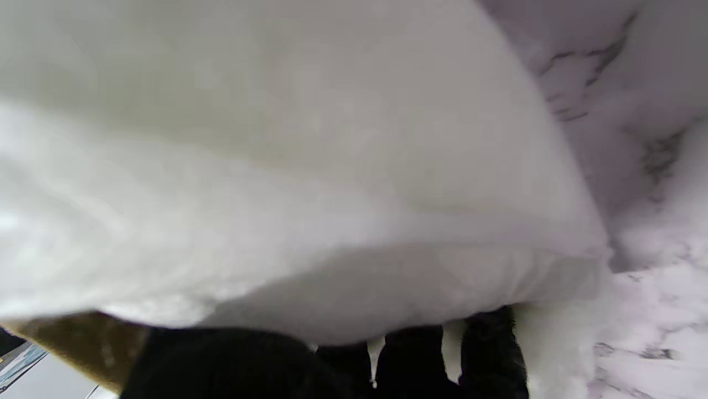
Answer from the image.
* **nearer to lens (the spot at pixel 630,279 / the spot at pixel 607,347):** The spot at pixel 630,279.
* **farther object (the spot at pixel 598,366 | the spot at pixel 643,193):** The spot at pixel 598,366.
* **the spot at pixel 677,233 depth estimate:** 0.111 m.
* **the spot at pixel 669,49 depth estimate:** 0.084 m.
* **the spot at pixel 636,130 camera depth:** 0.099 m.
